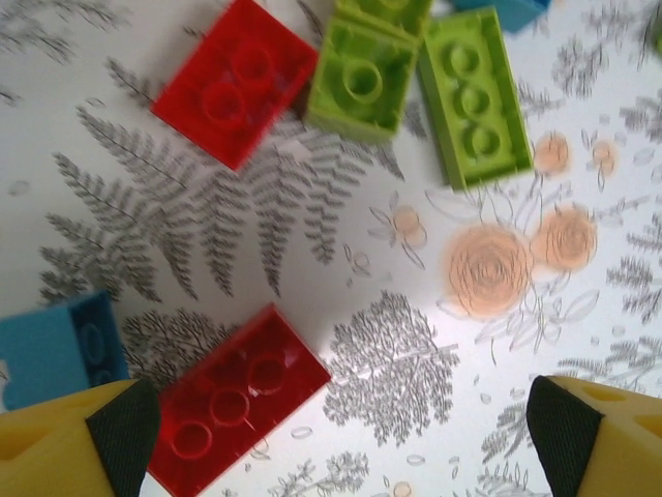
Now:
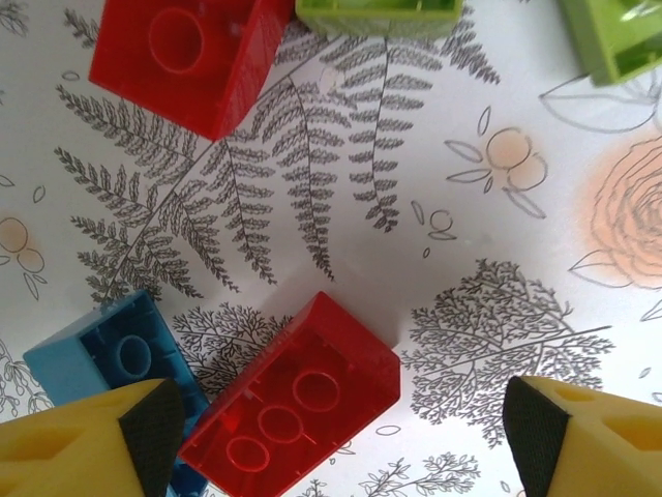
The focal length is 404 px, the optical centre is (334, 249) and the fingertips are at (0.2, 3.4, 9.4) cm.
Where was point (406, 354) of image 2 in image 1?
[325, 361]
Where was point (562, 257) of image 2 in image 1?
[432, 295]
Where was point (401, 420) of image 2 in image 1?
[314, 422]
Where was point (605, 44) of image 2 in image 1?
[461, 170]
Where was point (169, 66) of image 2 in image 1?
[211, 116]
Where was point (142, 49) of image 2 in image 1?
[194, 101]
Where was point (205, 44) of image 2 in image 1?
[243, 109]
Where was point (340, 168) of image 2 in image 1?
[299, 213]
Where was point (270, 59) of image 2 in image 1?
[269, 131]
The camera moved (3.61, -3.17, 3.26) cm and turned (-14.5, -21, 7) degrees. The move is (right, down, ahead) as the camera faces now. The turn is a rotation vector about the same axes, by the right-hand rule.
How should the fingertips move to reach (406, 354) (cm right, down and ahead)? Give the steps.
In image 1: (325, 361)
Lens distortion: small
Corrected for the turn = (325, 361) rotated by (14.5, 21, -7) degrees = (485, 250)
Shift in y = 250 - 354 = -104 px
Pixels from centre = 250 - 249 = 1 px
Depth = (focal length * move down - pixels from centre * move ahead) / shift = (404 * (-3.17) - 1 * 3.26) / (-104) = (-1280.68 - 3.26) / (-104) = -1283.94 / (-104) = 12.3 cm
Right of the camera = (x - centre x) * depth / focal length = (406 - 334) * 12.3 / 404 = 2.2 cm
Down from the camera = (y - centre y) * depth / focal length = (354 - 249) * 12.3 / 404 = 3.2 cm
Offset = (right, down, depth) - fingertips = (2.2, 3.2, 12.3) - (0.2, 3.4, 9.4) = (2.0, -0.2, 2.9) cm
If I closed now, would that point be between the fingertips? no
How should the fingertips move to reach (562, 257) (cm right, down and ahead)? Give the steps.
In image 1: (432, 295)
Lens distortion: small
Corrected for the turn = (432, 295) rotated by (14.5, 21, -7) degrees = (614, 165)
Shift in y = 165 - 257 = -92 px
Pixels from centre = 165 - 249 = -84 px
Depth = (focal length * move down - pixels from centre * move ahead) / shift = (404 * (-3.17) - (-84) * 3.26) / (-92) = (-1280.68 - (-273.84)) / (-92) = -1006.84 / (-92) = 10.9 cm
Right of the camera = (x - centre x) * depth / focal length = (562 - 334) * 10.9 / 404 = 6.2 cm
Down from the camera = (y - centre y) * depth / focal length = (257 - 249) * 10.9 / 404 = 0.2 cm
Offset = (right, down, depth) - fingertips = (6.2, 0.2, 10.9) - (0.2, 3.4, 9.4) = (6.0, -3.2, 1.5) cm
If I closed now, would that point be between the fingertips? no
